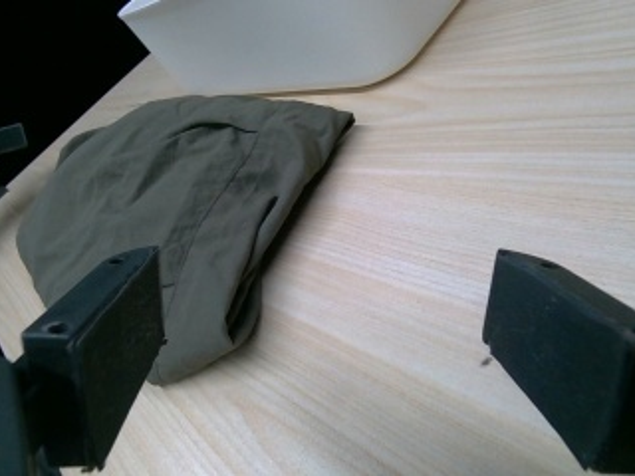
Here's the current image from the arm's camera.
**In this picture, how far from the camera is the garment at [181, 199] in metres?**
0.217m

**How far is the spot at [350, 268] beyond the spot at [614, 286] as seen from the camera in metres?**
0.049m

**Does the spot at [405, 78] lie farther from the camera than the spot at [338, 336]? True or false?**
true

